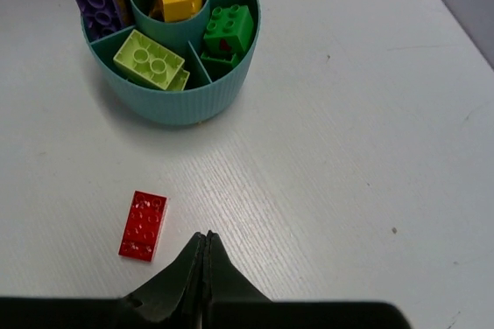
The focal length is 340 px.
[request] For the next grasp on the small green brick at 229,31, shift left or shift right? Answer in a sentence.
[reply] In the photo, the small green brick at 229,31 is found to the right of the gripper.
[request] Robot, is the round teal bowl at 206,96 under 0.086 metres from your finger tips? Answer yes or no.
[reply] no
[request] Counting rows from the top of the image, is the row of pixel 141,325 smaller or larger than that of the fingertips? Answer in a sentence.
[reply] The row number is larger for pixel 141,325.
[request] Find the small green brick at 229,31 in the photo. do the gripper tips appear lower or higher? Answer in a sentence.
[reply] The gripper tips are lower in the photo.
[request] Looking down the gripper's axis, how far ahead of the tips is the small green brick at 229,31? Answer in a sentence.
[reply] The approach-axis offset between the TCP and the small green brick at 229,31 is 0.197 metres.
